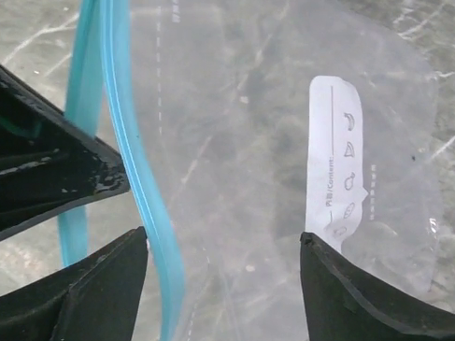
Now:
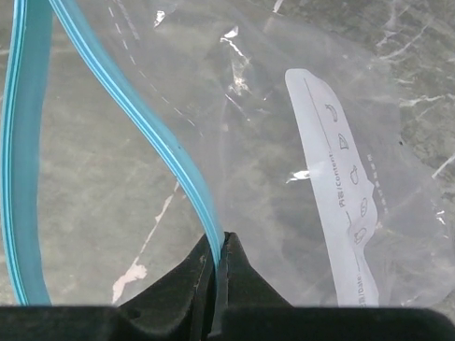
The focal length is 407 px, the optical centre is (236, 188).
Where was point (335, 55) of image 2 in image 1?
[352, 32]
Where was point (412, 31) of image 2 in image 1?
[430, 8]
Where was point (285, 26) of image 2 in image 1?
[305, 4]
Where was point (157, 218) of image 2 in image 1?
[183, 179]
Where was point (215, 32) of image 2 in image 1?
[240, 10]
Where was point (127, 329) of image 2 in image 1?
on the gripper
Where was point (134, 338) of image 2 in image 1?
on the gripper
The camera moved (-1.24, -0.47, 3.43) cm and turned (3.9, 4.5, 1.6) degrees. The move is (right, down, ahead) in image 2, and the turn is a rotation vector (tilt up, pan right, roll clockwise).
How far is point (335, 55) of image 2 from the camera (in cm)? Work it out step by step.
In image 1: (352, 32)
Lens distortion: small
Corrected for the turn = (352, 32) rotated by (-3.9, -4.5, -1.6) degrees = (312, 63)
Parallax in x = 312 - 335 = -23 px
Pixels from centre = 312 - 236 = 76 px
Depth = (focal length × move right - pixels from centre × move ahead) / parallax = (407 × (-1.24) - 76 × 3.43) / (-23) = (-504.68 - 260.68) / (-23) = -765.36 / (-23) = 33.3 cm
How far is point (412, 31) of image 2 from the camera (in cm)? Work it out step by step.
In image 1: (430, 8)
Lens distortion: small
Corrected for the turn = (430, 8) rotated by (-3.9, -4.5, -1.6) degrees = (383, 41)
Parallax in x = 383 - 412 = -29 px
Pixels from centre = 383 - 236 = 147 px
Depth = (focal length × move right - pixels from centre × move ahead) / parallax = (407 × (-1.24) - 147 × 3.43) / (-29) = (-504.68 - 504.21) / (-29) = -1008.89 / (-29) = 34.8 cm
